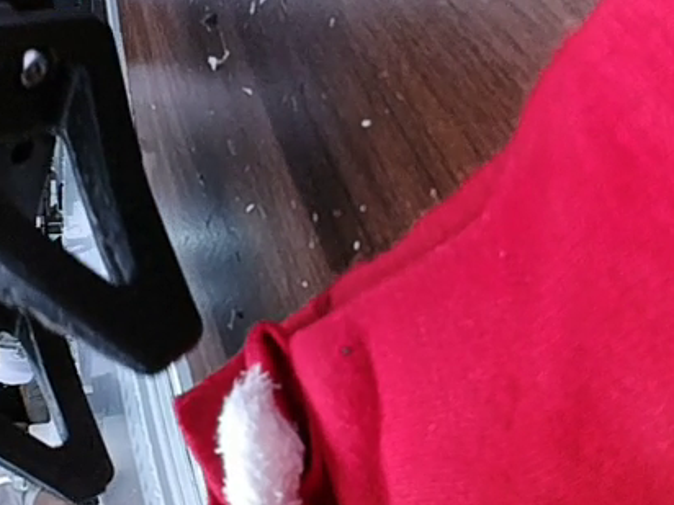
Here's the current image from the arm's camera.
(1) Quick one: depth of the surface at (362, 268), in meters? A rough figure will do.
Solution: around 0.09m
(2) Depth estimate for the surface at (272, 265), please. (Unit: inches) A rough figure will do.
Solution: around 5in
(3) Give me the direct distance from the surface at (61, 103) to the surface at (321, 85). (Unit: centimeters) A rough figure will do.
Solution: around 5cm
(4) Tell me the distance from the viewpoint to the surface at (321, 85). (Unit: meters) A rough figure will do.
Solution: around 0.10m
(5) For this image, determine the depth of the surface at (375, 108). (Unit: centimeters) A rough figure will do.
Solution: around 9cm
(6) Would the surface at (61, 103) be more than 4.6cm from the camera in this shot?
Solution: yes
